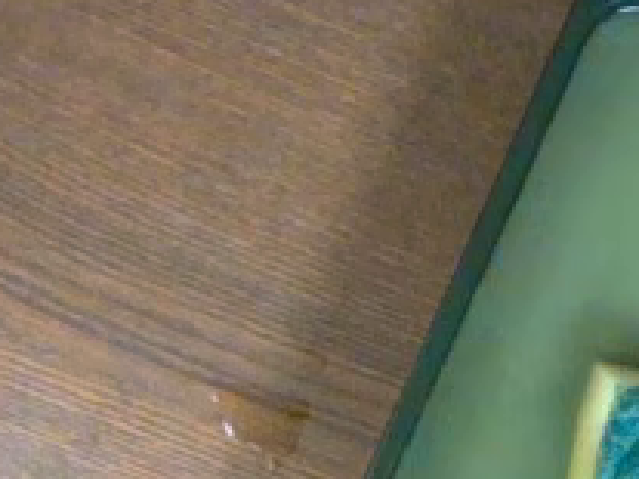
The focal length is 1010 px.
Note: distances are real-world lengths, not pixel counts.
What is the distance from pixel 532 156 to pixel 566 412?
0.265 feet

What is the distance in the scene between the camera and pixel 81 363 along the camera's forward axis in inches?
12.97

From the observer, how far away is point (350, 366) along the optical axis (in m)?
0.318

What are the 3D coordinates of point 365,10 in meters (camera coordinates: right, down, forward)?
(0.016, -0.072, 0.329)

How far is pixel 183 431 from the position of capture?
12.72 inches

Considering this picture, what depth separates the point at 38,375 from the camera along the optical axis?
331mm

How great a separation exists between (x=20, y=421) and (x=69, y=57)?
0.371ft

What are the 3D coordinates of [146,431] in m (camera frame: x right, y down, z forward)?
(-0.051, 0.059, 0.325)

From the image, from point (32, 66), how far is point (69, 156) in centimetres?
3.0

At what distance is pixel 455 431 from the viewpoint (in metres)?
0.307

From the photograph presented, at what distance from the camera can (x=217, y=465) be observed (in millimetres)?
321

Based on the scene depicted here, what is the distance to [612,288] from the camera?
1.001ft

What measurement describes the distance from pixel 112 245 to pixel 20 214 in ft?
0.096

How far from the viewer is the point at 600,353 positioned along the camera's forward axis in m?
0.304

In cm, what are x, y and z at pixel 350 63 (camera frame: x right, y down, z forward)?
(1.1, -5.5, 32.8)

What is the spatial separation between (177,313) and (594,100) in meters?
0.146

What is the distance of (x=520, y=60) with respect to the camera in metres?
0.321
